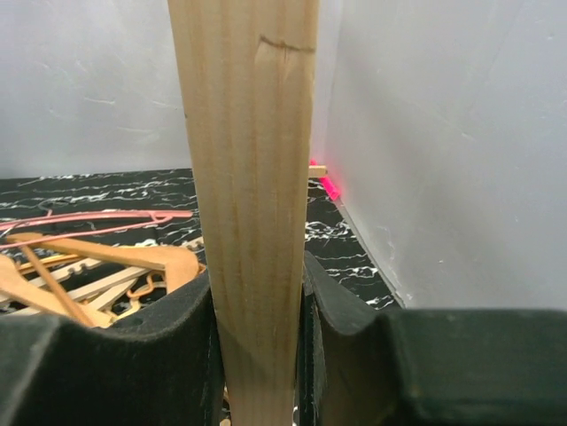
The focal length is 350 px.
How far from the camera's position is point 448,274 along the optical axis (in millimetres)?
414

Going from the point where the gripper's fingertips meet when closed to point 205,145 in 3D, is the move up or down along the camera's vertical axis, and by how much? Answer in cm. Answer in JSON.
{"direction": "up", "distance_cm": 3.0}

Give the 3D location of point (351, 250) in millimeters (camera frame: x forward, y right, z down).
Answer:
(573, 110, 56)

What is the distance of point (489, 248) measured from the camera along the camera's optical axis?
35.5 centimetres

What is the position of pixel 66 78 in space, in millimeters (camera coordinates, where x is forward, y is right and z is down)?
(652, -413, -260)

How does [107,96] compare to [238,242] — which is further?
[107,96]

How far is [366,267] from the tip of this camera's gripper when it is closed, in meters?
0.42

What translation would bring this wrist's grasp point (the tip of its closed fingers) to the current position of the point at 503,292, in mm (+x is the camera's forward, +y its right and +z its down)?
(189, 223, 58)

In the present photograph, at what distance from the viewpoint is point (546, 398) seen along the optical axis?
0.097 feet

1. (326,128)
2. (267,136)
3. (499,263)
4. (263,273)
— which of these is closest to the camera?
(267,136)

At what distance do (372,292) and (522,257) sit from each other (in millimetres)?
215

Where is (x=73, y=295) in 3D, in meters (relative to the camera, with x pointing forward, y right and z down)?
(0.407, -0.249, 0.094)

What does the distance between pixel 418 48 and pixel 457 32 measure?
73mm

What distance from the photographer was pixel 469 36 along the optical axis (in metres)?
0.38

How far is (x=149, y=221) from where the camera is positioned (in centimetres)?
60.5

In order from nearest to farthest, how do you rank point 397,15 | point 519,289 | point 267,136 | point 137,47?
point 267,136 → point 519,289 → point 397,15 → point 137,47

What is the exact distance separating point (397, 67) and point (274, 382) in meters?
0.51

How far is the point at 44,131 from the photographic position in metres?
0.70

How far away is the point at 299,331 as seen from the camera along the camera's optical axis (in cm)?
10.0

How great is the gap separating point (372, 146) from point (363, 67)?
0.15m

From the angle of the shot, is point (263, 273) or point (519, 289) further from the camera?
point (519, 289)

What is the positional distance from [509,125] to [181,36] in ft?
1.19

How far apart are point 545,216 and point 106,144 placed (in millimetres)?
758

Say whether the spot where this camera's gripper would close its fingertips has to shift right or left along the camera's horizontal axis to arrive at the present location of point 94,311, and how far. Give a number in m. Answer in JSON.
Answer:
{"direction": "left", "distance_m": 0.202}

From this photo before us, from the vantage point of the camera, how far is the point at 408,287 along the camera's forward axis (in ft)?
1.62

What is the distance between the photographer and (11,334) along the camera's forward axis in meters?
0.03

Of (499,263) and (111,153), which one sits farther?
(111,153)
